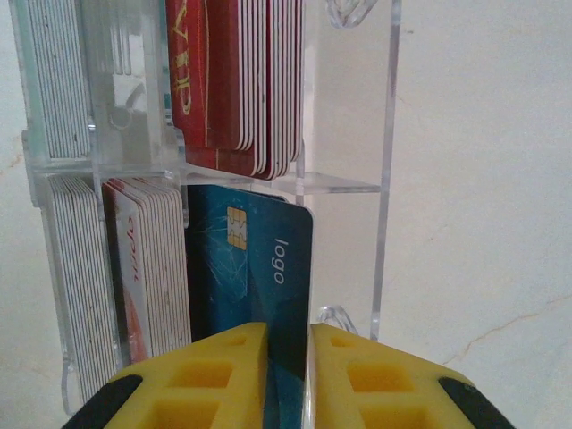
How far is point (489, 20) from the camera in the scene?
0.197 metres

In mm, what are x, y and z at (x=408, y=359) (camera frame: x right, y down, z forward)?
(25, 29, 71)

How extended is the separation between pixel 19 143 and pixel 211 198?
10.1cm

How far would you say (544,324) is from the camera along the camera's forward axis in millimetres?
269

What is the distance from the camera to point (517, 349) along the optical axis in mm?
265

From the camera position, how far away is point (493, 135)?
0.705 ft

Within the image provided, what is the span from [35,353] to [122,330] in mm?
99

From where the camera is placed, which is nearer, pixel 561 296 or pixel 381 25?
pixel 381 25

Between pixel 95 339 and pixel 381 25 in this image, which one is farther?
pixel 381 25

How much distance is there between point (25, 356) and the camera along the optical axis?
159mm

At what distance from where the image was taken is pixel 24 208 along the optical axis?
0.147 m

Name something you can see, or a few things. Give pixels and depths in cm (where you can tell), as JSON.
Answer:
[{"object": "white cards", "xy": [63, 80]}, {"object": "red cards", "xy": [232, 80]}, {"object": "clear compartment box", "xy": [391, 134]}, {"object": "teal-blue card", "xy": [255, 259], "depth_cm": 8.6}]

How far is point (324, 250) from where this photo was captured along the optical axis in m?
0.195

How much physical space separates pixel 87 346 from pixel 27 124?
99 millimetres

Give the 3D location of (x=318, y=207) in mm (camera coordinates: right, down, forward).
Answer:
(18, -4, 188)

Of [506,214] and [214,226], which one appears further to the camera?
[506,214]

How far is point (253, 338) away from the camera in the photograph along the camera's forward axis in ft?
0.263

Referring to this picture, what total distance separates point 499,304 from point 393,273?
0.098 meters
